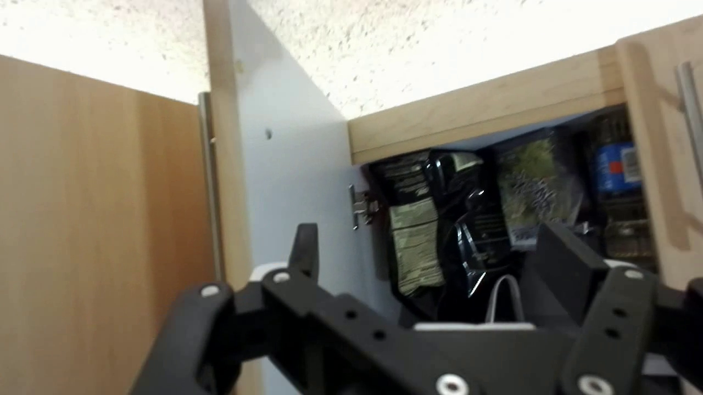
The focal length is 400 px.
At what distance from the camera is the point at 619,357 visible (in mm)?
77

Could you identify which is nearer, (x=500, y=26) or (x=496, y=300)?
(x=496, y=300)

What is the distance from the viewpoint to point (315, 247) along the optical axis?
0.450 feet

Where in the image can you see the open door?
[290,164]

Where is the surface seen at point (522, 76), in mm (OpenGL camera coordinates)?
(198, 144, -476)

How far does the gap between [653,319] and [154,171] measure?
1.307ft

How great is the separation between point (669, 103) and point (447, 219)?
0.274 meters

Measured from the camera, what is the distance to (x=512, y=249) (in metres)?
0.570

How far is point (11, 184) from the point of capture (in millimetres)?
284

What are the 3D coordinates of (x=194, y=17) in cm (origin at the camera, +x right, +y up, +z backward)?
(-35.1, 39.9, -88.5)

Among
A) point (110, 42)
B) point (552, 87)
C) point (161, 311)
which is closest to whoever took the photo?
point (161, 311)

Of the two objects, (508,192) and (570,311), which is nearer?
(570,311)

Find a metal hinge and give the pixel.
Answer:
[362,206]

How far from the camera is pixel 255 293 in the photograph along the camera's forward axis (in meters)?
0.115

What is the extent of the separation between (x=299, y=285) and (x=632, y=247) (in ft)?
1.688

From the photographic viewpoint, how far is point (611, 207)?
19.60 inches

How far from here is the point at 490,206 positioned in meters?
0.577

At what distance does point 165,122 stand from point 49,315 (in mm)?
203

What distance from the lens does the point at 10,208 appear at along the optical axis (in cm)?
28.1
